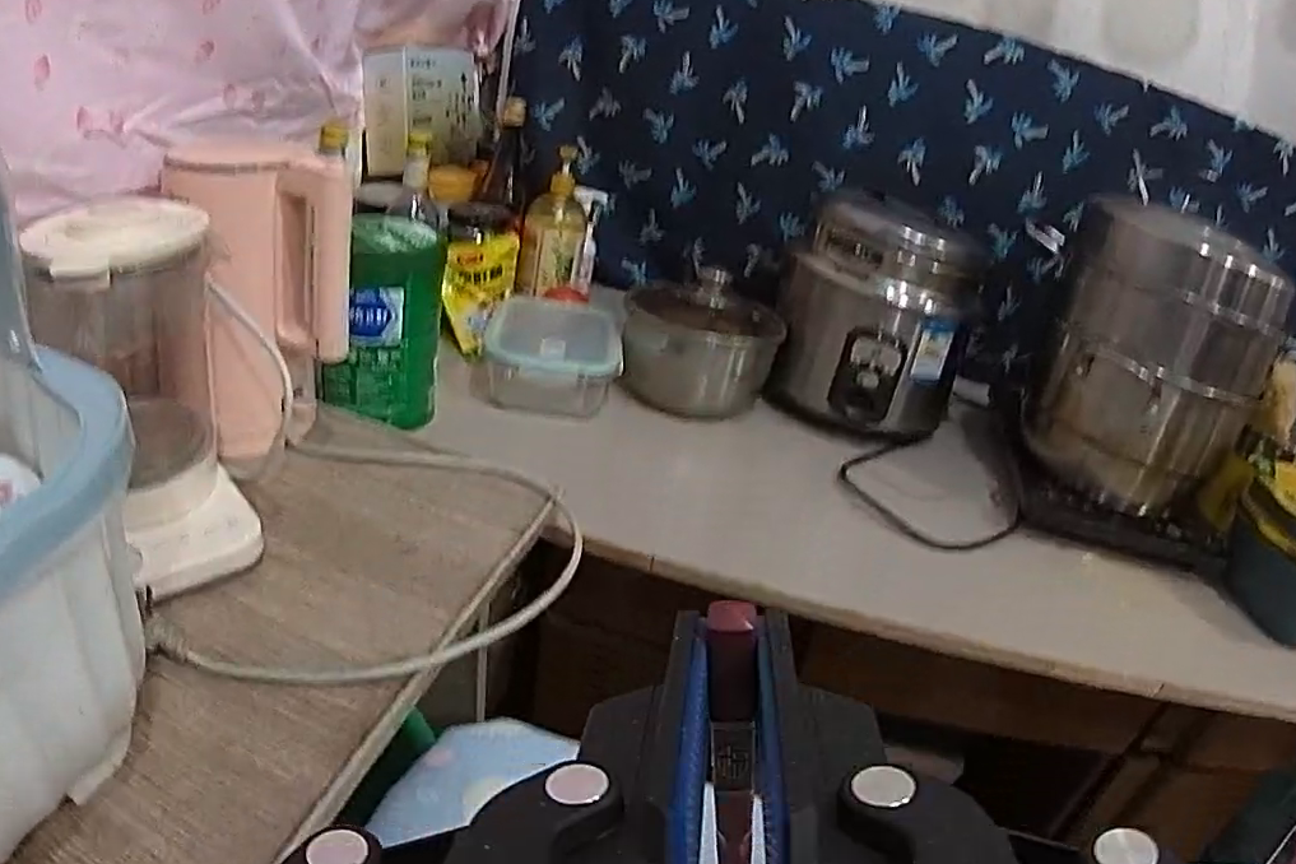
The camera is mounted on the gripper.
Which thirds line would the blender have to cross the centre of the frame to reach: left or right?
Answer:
right
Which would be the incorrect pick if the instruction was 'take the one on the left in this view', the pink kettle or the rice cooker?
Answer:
the rice cooker
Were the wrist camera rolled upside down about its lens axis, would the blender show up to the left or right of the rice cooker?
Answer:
right
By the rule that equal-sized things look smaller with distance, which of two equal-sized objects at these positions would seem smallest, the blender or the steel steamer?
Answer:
the steel steamer
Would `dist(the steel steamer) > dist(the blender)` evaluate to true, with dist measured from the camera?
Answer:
yes
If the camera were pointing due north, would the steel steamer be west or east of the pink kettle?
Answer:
east
